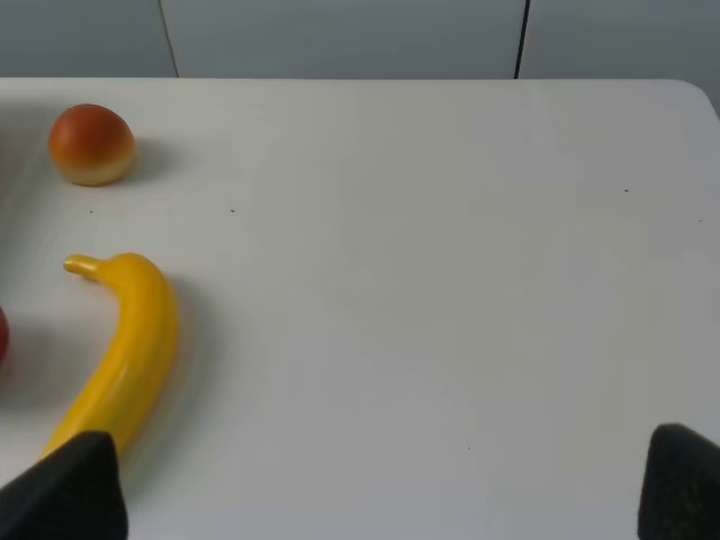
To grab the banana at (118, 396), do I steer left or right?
Left.
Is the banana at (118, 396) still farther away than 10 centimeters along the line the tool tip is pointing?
Yes.
